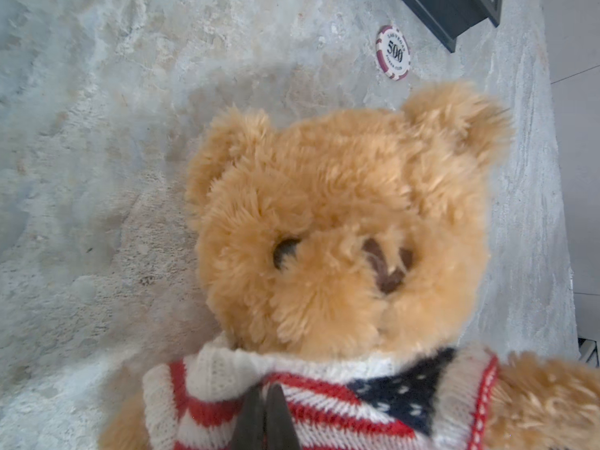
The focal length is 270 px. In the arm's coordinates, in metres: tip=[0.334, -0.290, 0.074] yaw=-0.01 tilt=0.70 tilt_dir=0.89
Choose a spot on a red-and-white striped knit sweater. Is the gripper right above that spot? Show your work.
Red-and-white striped knit sweater: at (351, 435)
Where the gripper would land: (205, 347)
Error right in the image ~ 0.023 m
Error up in the image ~ -0.008 m
Image right, in the arm's axes = (cos(yaw), sin(yaw)) = (cos(-0.01), sin(-0.01)) = (1.000, -0.010)
Image up, in the arm's axes = (-sin(yaw), cos(yaw)) = (0.010, 1.000)
Move = error right * image right + error up * image up = 0.023 * (1.000, -0.010) + (-0.008) * (0.010, 1.000) = (0.023, -0.008) m
Goal = tip + move = (0.334, -0.290) + (0.023, -0.008) = (0.357, -0.298) m
Length of the move = sqrt(0.023**2 + (-0.008)**2) = 0.024 m
Lined up (within 0.02 m)? 0.024 >= 0.02, so no
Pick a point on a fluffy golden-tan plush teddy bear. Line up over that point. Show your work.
Fluffy golden-tan plush teddy bear: at (340, 207)
Where the gripper would land: (205, 347)
Error right in the image ~ 0.021 m
Error up in the image ~ 0.062 m
Image right, in the arm's axes = (cos(yaw), sin(yaw)) = (cos(-0.01), sin(-0.01)) = (1.000, -0.010)
Image up, in the arm's axes = (-sin(yaw), cos(yaw)) = (0.010, 1.000)
Move = error right * image right + error up * image up = 0.021 * (1.000, -0.010) + 0.062 * (0.010, 1.000) = (0.022, 0.062) m
Goal = tip + move = (0.334, -0.290) + (0.022, 0.062) = (0.356, -0.228) m
Length of the move = sqrt(0.022**2 + 0.062**2) = 0.066 m
Lined up before the move (within 0.02 m)? 0.066 >= 0.02, so no
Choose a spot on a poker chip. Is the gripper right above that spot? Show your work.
Poker chip: at (394, 57)
Where the gripper would land: (205, 347)
Error right in the image ~ 0.158 m
Error up in the image ~ 0.206 m
Image right, in the arm's axes = (cos(yaw), sin(yaw)) = (cos(-0.01), sin(-0.01)) = (1.000, -0.010)
Image up, in the arm's axes = (-sin(yaw), cos(yaw)) = (0.010, 1.000)
Move = error right * image right + error up * image up = 0.158 * (1.000, -0.010) + 0.206 * (0.010, 1.000) = (0.160, 0.204) m
Goal = tip + move = (0.334, -0.290) + (0.160, 0.204) = (0.494, -0.086) m
Length of the move = sqrt(0.160**2 + 0.204**2) = 0.259 m
Lined up (within 0.02 m)? 0.259 >= 0.02, so no
